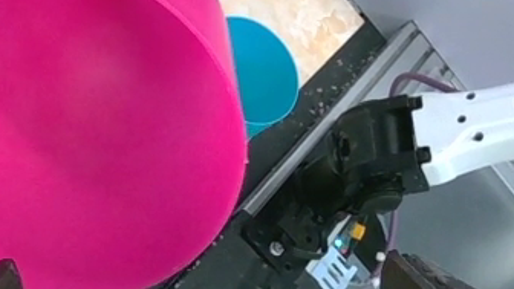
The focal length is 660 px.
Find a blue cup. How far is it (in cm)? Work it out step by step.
Pixel: (265, 63)
Opposite edges: (257, 23), (276, 123)
Apparent size = √((276 − 257)² + (123 − 23)²) = 102 px
True size ≈ 7.4 cm
Distance from the camera = focal length × true size / apparent size = 660 × 7.4 / 102 = 47.9 cm
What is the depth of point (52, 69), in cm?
18.6
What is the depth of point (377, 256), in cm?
67.9
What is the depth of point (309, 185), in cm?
62.4
